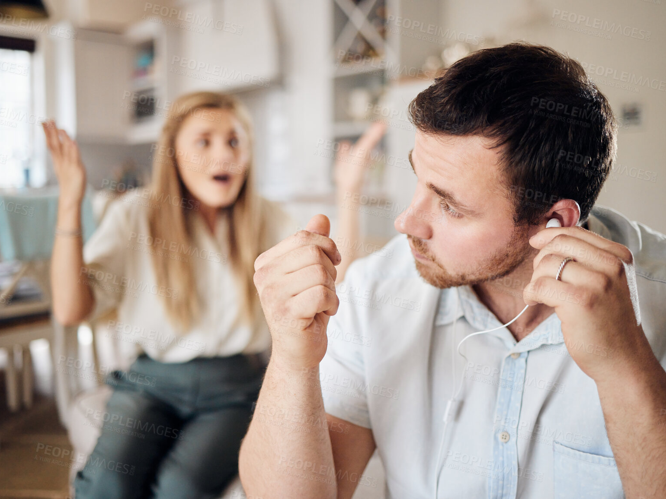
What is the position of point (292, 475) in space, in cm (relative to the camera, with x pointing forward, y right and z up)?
(81, -6, -35)

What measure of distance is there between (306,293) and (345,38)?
309 cm

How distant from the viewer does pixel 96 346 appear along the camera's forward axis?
2.75m

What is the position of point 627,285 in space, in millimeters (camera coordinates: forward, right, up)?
(697, 397, -49)

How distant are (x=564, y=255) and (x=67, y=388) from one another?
92.7 inches

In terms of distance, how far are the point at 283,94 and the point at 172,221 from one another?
8.86ft

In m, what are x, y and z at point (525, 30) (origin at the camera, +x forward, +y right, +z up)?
(2.62, 0.97, 1.11)

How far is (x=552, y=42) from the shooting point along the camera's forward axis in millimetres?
2536

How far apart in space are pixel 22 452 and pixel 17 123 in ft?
11.8

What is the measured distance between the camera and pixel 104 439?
1.30 meters

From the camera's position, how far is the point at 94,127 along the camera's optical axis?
475 cm

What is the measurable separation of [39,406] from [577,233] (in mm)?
2817

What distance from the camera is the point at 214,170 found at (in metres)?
1.60

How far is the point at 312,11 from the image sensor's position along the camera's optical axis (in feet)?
12.3

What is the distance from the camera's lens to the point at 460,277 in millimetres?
916

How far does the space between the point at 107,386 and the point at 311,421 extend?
1.02 meters

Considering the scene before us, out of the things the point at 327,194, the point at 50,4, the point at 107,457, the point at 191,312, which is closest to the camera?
the point at 107,457

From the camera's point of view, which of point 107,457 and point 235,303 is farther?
point 235,303

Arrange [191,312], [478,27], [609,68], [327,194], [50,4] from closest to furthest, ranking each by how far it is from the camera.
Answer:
1. [191,312]
2. [609,68]
3. [478,27]
4. [327,194]
5. [50,4]

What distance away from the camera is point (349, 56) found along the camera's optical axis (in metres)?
3.44

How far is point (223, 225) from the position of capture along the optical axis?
1659 mm

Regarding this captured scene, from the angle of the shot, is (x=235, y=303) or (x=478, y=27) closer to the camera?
(x=235, y=303)

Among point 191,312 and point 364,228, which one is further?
point 364,228
